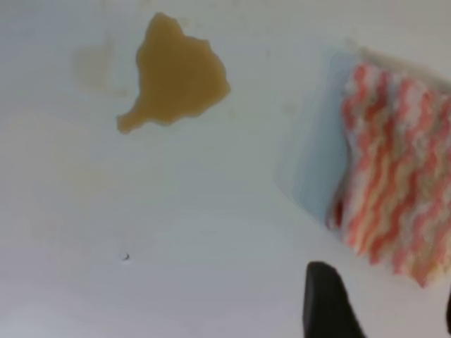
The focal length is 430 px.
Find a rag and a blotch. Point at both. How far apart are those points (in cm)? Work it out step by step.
Rag: at (394, 177), depth ≈ 24.3 cm
Blotch: at (177, 74), depth ≈ 29.9 cm
Difference across the image ≈ 14.7 cm
Depth difference = 29.9 - 24.3 = 5.6 cm
Distance = √(difference across the image² + depth difference²) = √(14.7² + 5.6²) = 15.7 cm
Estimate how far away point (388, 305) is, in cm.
25.4
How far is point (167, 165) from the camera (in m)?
0.296
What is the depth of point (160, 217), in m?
0.294
